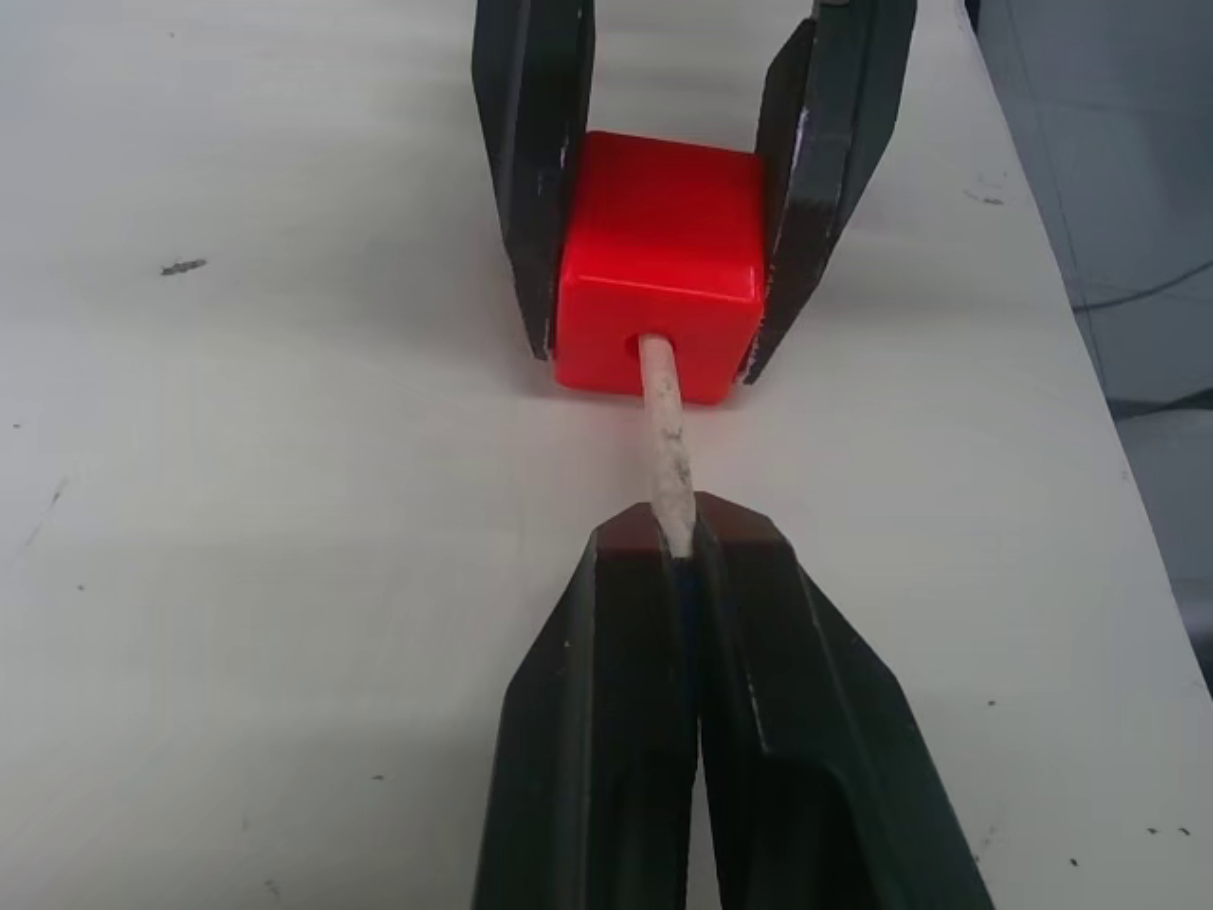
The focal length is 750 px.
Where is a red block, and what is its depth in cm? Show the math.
Location: (664, 245)
Opposite edges: (564, 257), (764, 280)
Apparent size = sqrt((764 - 564)^2 + (280 - 257)^2) = 201 px
Real size: about 2.8 cm
Distance = focal length * real size / apparent size = 750 * 2.8 / 201 = 10.4 cm
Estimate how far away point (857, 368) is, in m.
0.138
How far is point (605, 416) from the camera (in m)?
0.128
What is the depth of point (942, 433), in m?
0.134
